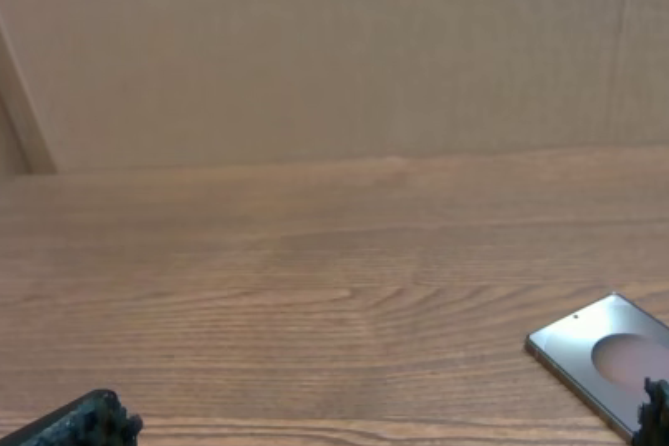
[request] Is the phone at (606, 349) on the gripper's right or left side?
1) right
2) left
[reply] 1
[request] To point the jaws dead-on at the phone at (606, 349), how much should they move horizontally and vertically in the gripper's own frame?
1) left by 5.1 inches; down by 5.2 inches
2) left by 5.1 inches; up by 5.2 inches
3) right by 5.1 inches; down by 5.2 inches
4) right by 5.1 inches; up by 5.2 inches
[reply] 3
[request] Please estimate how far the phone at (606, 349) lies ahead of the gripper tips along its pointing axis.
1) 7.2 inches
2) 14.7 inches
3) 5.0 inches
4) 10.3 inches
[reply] 1
